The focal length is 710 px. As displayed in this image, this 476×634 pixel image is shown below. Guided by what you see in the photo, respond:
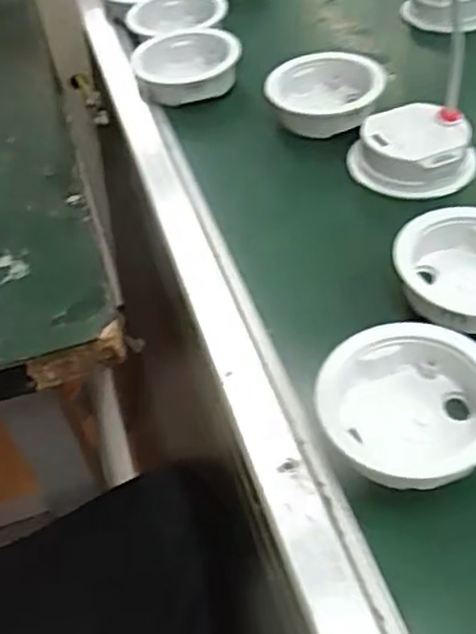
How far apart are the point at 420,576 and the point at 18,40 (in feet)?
2.105

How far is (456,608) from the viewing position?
706 mm

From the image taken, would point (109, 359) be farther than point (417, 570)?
No

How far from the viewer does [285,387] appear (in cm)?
31.5

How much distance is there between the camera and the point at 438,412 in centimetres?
28.9

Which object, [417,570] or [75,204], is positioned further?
[417,570]

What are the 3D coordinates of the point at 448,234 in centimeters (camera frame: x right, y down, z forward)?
(10.5, -4.1, 34.9)

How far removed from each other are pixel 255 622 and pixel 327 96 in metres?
0.362

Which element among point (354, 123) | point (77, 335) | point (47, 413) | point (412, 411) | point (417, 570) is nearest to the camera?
point (412, 411)

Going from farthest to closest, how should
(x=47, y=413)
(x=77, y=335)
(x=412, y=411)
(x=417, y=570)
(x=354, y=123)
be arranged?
(x=417, y=570)
(x=47, y=413)
(x=354, y=123)
(x=77, y=335)
(x=412, y=411)

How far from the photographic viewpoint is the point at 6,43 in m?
0.645

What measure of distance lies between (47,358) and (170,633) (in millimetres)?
229

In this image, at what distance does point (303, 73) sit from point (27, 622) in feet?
1.301

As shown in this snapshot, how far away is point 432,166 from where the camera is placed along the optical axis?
382mm

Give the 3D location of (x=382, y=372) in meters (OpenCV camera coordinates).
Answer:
(0.062, 0.024, 0.302)

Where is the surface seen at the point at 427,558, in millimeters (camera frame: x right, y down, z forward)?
(196, 250, 723)

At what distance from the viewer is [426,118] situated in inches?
15.89

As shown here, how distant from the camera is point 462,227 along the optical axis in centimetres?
34.5

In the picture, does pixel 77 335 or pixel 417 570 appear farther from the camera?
pixel 417 570

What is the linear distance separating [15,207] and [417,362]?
288mm

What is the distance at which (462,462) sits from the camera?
24.8 centimetres

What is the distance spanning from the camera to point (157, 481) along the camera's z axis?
529 mm

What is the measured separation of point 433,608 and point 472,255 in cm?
49.6
